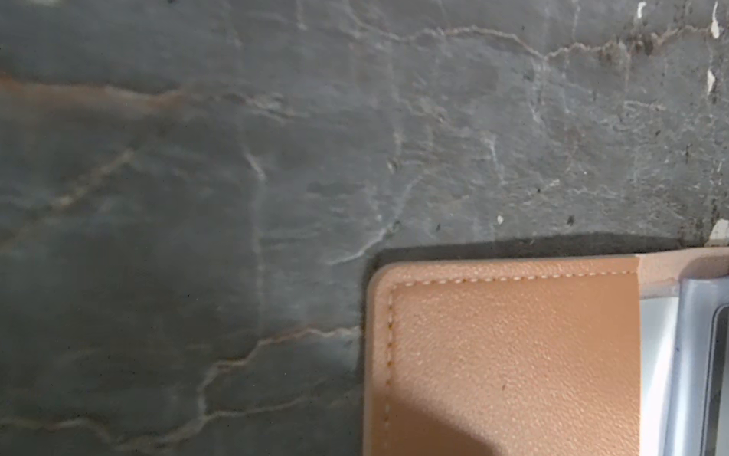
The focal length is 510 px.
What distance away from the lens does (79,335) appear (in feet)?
0.245

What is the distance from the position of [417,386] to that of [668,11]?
0.096m

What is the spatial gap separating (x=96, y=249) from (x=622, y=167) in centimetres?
9.5

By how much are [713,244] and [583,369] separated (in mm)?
58

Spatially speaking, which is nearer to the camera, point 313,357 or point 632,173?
point 313,357

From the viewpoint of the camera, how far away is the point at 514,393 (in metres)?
0.093

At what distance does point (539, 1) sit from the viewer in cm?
9.3

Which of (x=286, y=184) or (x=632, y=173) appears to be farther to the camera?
(x=632, y=173)

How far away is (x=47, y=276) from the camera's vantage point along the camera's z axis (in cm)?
7.3

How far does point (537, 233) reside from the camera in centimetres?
9.8

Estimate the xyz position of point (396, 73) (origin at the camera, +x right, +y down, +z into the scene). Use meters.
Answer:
(0.006, -0.023, 0.085)

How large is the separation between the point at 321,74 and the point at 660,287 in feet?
0.276

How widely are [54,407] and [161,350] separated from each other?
1.2 centimetres

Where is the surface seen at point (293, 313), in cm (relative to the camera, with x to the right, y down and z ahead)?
(-1.0, 1.2, 8.3)

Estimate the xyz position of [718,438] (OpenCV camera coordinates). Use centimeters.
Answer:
(8.6, 4.9, 10.8)

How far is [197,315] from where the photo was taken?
79 millimetres

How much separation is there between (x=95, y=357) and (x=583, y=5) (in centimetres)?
9.8

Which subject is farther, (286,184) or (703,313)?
(703,313)

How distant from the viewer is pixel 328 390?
0.284 ft

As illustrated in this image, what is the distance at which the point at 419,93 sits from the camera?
87mm

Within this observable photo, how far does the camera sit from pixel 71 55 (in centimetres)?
7.2
